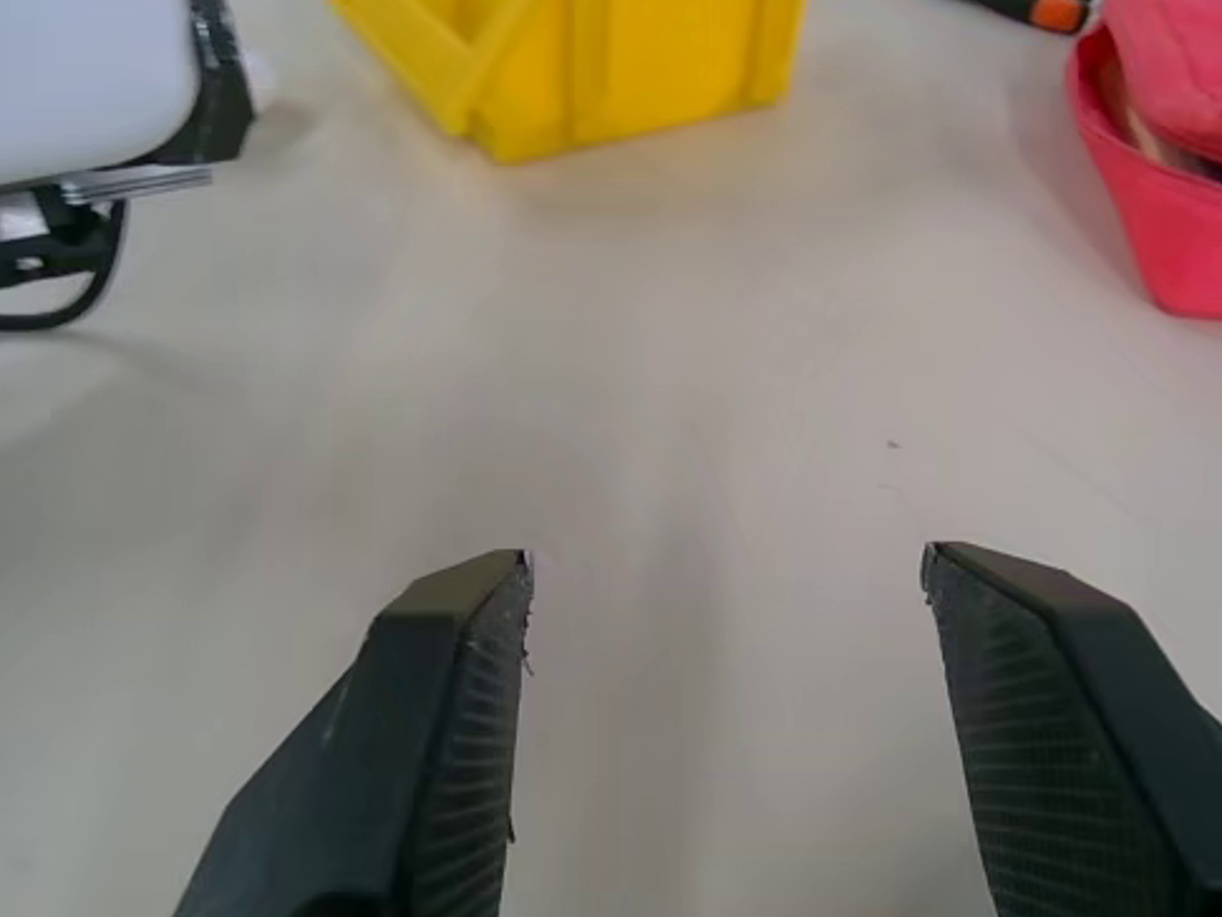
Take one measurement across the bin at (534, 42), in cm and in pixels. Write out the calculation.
Real size ≈ 17.3 cm
Endpoints: (366, 42), (794, 42)
Size in the image = 794 - 366 = 428 px
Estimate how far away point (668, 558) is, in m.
0.266
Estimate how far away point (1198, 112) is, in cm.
36.1
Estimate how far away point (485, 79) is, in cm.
34.9
